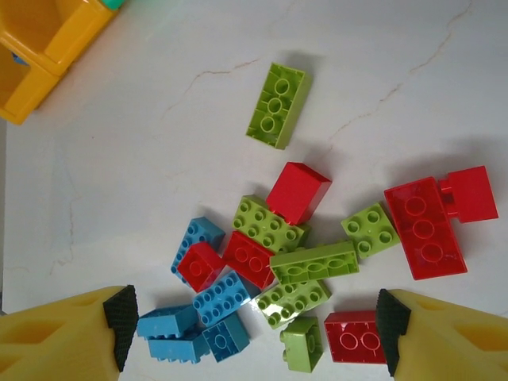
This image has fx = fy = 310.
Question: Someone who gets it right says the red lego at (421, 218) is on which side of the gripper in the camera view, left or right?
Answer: right

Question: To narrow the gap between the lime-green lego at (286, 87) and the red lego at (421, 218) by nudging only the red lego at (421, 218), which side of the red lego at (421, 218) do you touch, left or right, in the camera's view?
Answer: right

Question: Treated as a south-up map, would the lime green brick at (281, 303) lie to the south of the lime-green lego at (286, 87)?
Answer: no

